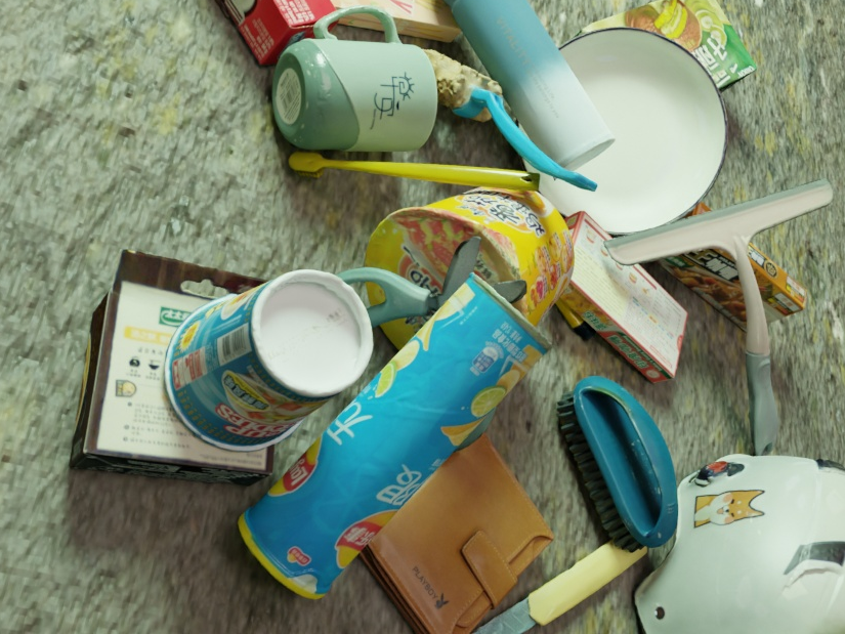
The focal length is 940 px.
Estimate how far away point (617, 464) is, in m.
0.724
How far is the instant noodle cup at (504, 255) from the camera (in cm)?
70.6
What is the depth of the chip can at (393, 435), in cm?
58.1
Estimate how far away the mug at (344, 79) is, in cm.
72.2
